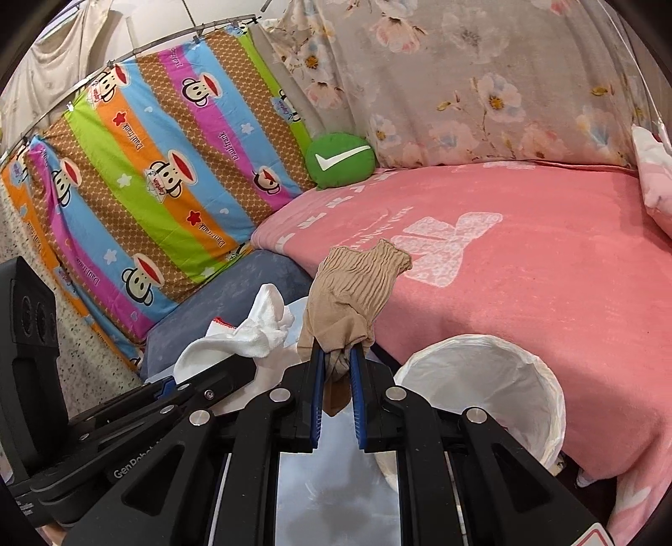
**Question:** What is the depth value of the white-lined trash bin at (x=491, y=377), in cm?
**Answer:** 34.7 cm

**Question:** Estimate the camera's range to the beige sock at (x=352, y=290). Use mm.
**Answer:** 140 mm

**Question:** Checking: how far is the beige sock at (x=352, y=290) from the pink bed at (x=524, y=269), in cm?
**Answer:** 37.5 cm

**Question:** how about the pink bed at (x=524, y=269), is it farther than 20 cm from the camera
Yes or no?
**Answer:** Yes

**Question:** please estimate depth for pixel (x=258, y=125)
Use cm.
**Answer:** 103.6 cm

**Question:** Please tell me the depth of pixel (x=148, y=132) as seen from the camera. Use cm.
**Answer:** 72.1 cm

